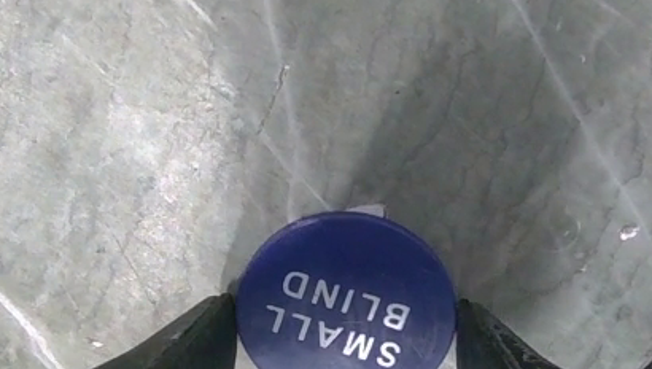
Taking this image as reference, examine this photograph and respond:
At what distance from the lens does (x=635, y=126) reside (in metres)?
0.132

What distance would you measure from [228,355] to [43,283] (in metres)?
0.047

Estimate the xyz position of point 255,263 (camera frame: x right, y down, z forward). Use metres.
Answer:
(-0.014, 0.016, 0.141)

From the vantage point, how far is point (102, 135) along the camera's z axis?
0.465 feet

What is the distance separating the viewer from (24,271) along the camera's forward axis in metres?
0.154

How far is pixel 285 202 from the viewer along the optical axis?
0.470 ft

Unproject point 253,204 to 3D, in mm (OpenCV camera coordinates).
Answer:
(-15, 4, 144)

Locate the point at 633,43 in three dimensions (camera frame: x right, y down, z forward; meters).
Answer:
(0.058, -0.026, 0.126)

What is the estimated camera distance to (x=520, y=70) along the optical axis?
0.130 meters

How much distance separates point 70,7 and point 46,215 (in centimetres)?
4.4

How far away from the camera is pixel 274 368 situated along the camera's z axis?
5.71 inches

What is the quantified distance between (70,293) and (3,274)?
15 mm

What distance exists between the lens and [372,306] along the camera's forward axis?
5.49 inches

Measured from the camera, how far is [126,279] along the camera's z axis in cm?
15.2

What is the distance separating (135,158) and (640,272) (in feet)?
0.356

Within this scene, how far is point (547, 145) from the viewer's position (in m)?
0.134

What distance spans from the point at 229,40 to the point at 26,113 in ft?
0.145
